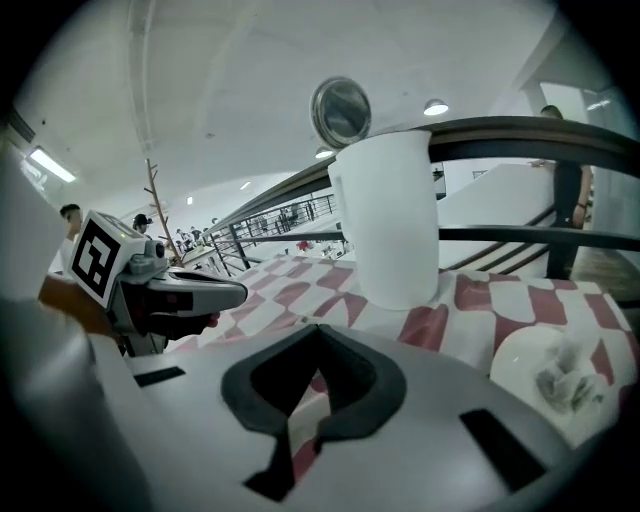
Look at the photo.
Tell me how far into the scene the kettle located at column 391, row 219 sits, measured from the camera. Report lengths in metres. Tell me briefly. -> Depth: 0.17 m.
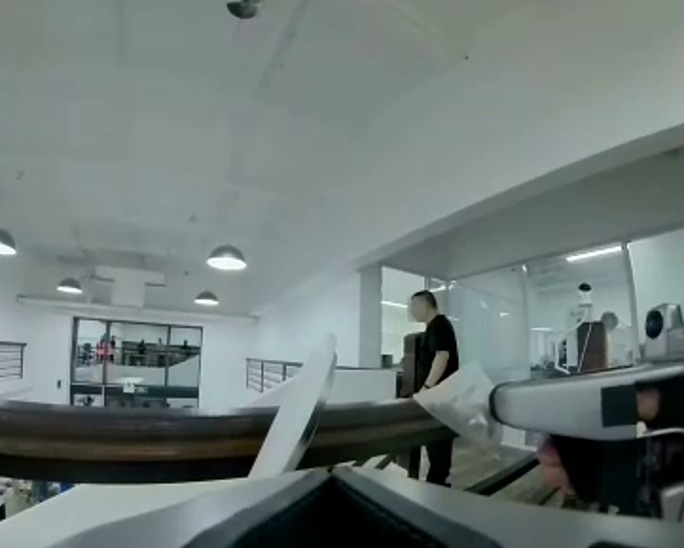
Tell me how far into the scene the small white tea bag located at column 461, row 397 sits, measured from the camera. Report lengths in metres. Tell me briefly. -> Depth: 0.15 m.
